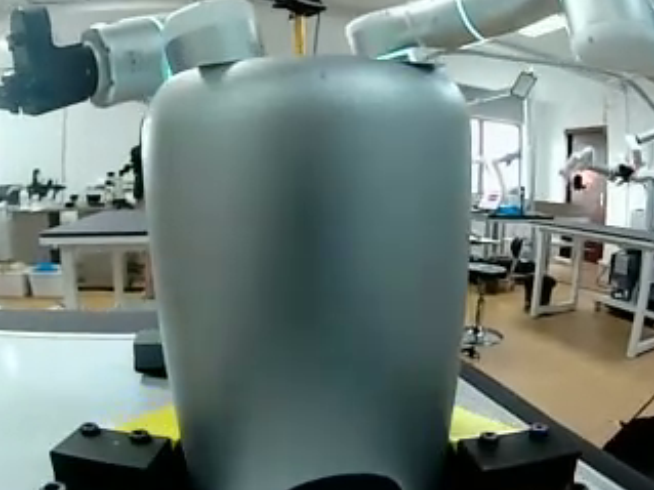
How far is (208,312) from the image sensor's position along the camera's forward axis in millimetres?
66

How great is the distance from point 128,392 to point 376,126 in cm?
38.4

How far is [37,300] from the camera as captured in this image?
2986 mm

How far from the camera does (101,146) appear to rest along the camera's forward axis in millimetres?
4507

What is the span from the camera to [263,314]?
64mm

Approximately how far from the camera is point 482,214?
160.92 inches

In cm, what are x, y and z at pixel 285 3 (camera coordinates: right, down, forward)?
(-14.2, -85.8, 136.3)

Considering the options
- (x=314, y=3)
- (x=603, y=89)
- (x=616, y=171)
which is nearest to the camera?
(x=314, y=3)

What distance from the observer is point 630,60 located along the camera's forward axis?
38.7 centimetres

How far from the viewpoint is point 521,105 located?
5.409 metres

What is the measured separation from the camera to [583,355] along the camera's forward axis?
91.20 inches

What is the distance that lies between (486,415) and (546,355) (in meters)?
2.421

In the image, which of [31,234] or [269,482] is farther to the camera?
[31,234]

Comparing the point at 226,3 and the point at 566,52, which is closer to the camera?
the point at 226,3

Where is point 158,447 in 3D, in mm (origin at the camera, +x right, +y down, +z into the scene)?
(-34, 41, 77)

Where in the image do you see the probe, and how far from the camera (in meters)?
[310,384], 0.065 meters

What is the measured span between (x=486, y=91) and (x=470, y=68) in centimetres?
34.7

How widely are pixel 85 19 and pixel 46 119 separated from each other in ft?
5.411
